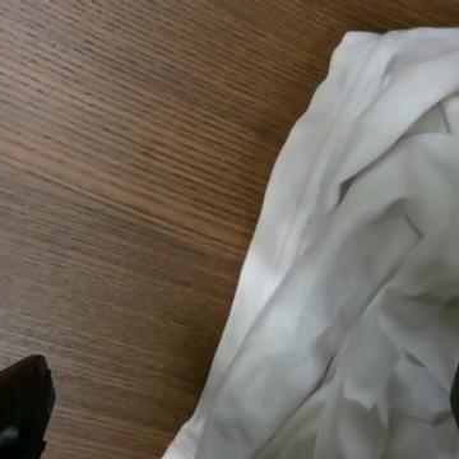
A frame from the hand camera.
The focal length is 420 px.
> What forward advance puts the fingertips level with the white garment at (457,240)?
0.073 m
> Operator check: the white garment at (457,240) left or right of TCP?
right
